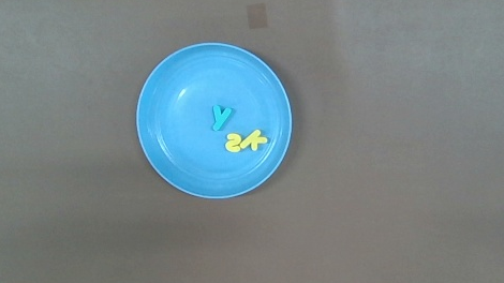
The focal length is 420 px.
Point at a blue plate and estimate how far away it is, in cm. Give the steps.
Pixel: (176, 157)
Endpoints: (136, 121), (292, 121)
Size in pixels = 292 - 136 = 156 px
Physical size ≈ 19.7 cm
Distance from the camera = focal length × physical size / size in pixels = 420 × 19.7 / 156 = 53.0 cm
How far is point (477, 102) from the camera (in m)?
0.540
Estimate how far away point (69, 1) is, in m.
0.529
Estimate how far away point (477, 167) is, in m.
0.554
